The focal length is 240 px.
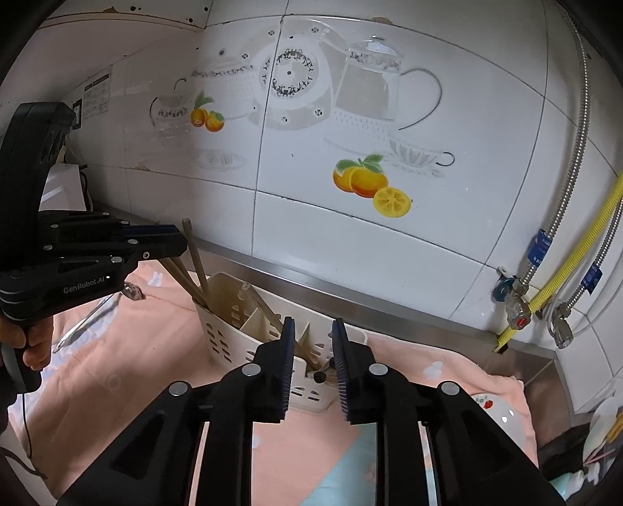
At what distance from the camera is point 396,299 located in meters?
0.337

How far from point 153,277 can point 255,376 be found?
0.463m

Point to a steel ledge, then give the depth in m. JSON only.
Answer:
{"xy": [387, 312], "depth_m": 0.330}

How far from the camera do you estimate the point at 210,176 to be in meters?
0.319

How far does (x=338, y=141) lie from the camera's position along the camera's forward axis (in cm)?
24.7

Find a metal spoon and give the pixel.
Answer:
(93,315)

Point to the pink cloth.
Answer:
[116, 389]

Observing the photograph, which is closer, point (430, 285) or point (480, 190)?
point (480, 190)

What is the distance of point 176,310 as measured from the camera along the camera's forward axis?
1.245 feet

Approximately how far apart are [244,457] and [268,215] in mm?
309

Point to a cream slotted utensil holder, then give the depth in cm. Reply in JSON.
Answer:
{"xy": [233, 334], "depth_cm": 23.4}

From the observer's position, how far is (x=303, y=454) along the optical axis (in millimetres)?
241

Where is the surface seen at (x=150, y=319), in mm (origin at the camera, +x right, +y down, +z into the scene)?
(-287, 98, 352)

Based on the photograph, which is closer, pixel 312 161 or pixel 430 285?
pixel 312 161

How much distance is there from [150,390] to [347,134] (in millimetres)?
430

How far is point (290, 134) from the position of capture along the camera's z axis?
10.13 inches

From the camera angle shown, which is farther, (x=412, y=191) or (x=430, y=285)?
(x=430, y=285)

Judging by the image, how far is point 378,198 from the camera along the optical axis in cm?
27.0

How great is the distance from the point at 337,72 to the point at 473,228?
245 mm

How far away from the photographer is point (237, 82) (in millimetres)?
231

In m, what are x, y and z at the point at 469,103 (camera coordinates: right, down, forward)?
(0.173, -0.176, 0.172)
